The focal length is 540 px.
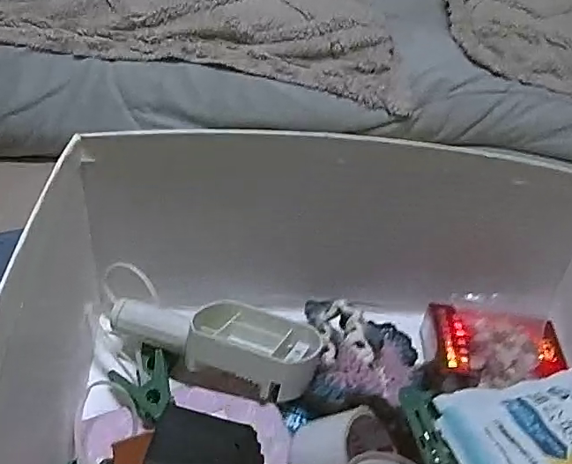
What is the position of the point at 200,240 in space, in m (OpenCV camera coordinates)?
(-0.045, 0.004, 0.288)

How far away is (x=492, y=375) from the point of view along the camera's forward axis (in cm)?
25.7

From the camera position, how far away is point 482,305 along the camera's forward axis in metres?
0.285

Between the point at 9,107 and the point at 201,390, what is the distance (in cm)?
40.5

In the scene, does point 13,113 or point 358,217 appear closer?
point 358,217

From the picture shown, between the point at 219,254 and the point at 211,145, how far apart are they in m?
0.064

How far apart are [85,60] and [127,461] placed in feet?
1.517

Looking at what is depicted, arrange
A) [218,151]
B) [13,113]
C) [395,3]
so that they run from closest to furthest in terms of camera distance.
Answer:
[218,151] < [13,113] < [395,3]

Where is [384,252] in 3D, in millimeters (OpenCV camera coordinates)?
(56, 10, 306)

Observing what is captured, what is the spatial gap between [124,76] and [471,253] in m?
0.399

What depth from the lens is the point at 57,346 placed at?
0.211 m

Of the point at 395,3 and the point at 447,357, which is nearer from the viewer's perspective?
the point at 447,357

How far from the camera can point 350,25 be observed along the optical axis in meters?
0.604

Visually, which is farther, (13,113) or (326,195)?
(13,113)

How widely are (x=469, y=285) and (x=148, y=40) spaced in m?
0.419

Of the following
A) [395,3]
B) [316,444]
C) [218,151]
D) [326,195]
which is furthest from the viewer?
[395,3]

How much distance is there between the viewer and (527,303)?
1.110 ft

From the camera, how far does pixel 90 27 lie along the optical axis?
53.6 centimetres

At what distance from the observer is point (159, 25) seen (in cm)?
56.1

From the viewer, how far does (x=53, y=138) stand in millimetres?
518

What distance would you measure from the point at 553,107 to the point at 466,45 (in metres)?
0.141

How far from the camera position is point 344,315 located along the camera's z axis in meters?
0.275

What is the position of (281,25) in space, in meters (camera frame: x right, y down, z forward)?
(0.001, -0.236, 0.584)
